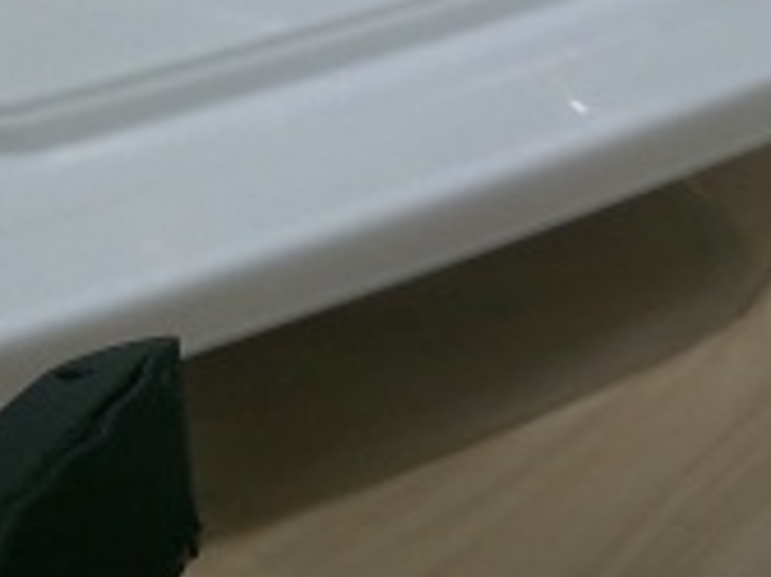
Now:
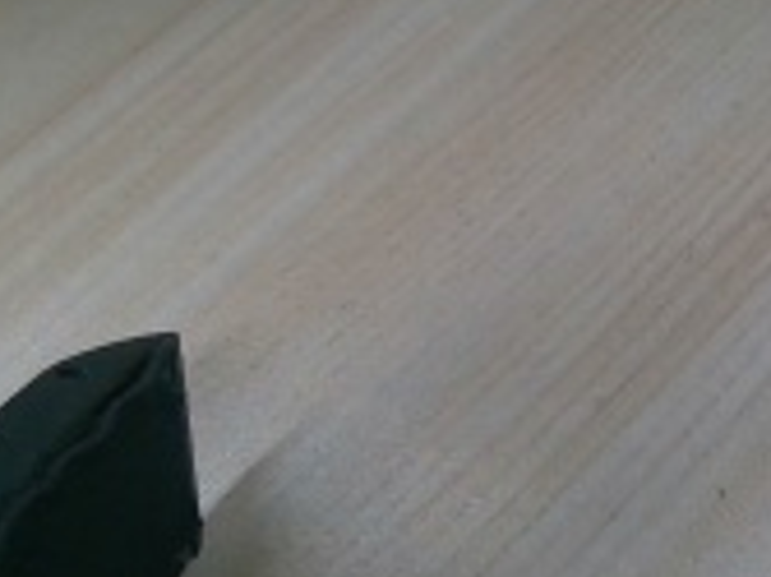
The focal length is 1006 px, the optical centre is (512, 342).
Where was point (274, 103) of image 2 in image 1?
out of view
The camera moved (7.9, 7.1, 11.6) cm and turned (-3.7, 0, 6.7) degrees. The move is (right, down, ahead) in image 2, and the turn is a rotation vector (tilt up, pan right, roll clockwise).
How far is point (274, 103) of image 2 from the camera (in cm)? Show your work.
Match in image 1: out of view, so can't triangulate
Depth by eye ~ 12.9 cm
